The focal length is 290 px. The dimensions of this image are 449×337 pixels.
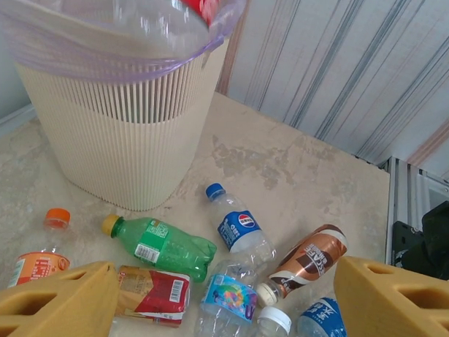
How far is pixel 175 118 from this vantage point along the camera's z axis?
329mm

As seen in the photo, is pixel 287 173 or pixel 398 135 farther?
pixel 398 135

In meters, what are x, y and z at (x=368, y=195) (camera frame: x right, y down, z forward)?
(0.307, 0.057, 0.605)

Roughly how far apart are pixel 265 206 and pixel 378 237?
22.5 cm

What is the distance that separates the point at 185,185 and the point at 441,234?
399mm

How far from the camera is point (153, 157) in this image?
1.187 feet

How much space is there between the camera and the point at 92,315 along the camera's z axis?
7.8cm

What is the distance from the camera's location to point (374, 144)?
0.715 metres

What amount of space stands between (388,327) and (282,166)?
54.9 cm

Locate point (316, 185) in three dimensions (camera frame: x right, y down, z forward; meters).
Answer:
(0.190, 0.035, 0.591)

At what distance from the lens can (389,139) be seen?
693 millimetres

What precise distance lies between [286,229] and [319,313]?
0.163m

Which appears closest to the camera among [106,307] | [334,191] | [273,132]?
[106,307]

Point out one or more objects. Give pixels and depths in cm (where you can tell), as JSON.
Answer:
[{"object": "orange-capped bottle", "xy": [45, 249]}, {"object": "green bottle", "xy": [162, 246], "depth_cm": 37.2}, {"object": "blue-capped bottle", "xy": [235, 227], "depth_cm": 42.1}, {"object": "brown bottle", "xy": [304, 264], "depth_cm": 40.7}, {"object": "flat red-label bottle", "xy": [155, 289], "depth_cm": 33.4}]

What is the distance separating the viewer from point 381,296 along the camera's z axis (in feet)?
0.218

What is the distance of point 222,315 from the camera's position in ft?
1.128

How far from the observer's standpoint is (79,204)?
44.8 centimetres
